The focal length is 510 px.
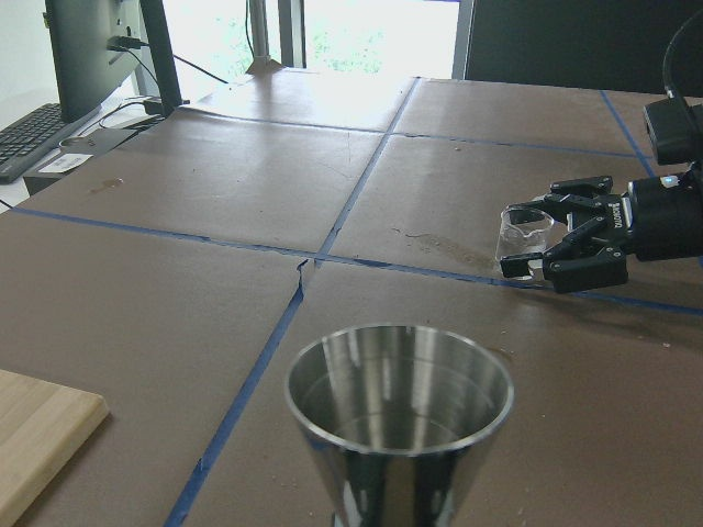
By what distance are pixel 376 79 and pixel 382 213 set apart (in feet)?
2.115

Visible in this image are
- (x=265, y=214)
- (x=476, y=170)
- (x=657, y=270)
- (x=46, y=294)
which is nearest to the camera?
(x=46, y=294)

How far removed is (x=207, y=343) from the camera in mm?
432

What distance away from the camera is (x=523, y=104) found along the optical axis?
3.331 feet

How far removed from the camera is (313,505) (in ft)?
1.022

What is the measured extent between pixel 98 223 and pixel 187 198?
11.0cm

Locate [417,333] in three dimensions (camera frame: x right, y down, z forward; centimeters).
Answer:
(3.2, 3.2, 24.4)

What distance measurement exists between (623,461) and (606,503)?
0.038 meters

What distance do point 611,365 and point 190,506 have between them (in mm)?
332

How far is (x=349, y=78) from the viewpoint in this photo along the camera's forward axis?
3.837 feet

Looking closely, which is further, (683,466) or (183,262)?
(183,262)

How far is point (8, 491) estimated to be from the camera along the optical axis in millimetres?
297

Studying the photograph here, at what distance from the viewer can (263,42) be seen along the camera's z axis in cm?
120.2

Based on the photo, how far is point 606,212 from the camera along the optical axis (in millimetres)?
464

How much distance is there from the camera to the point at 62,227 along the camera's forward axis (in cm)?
59.0

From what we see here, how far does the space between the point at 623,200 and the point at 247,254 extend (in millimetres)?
368

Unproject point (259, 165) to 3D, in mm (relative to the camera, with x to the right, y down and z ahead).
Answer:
(-135, -149, 750)

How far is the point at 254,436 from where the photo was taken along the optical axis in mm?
354

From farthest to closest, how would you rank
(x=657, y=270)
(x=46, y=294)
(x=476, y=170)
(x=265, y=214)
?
1. (x=476, y=170)
2. (x=265, y=214)
3. (x=657, y=270)
4. (x=46, y=294)

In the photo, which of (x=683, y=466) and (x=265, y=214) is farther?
(x=265, y=214)

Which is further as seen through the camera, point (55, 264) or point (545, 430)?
point (55, 264)

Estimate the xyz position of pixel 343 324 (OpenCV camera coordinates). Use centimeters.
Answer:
(-0.8, 5.1, 45.3)

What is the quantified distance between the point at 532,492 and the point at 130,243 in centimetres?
46.5
